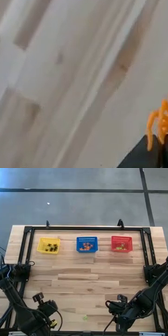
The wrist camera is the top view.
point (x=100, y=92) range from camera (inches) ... 11
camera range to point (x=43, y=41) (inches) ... 12
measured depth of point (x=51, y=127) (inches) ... 11
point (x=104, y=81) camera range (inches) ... 11
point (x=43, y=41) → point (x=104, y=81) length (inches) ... 3
